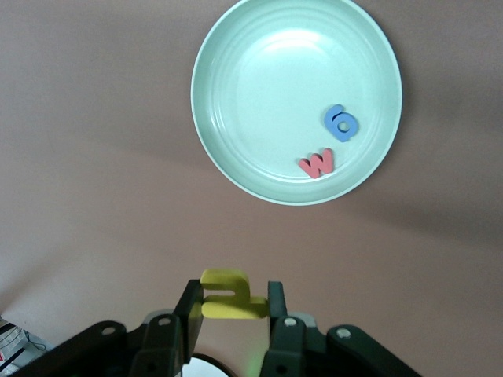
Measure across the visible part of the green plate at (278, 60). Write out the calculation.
Physical size ≈ 19.6 cm
Edges: (192, 102), (401, 102)
Size in pixels = 401 - 192 = 209 px
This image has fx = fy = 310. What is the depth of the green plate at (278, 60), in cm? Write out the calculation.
Distance from the camera = focal length · physical size / size in pixels = 310 · 19.6 / 209 = 29.1 cm
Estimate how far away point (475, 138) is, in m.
0.265
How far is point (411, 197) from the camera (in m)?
0.305
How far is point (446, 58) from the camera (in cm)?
24.7
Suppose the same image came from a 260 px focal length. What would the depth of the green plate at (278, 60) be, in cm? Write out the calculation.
Distance from the camera = focal length · physical size / size in pixels = 260 · 19.6 / 209 = 24.4 cm
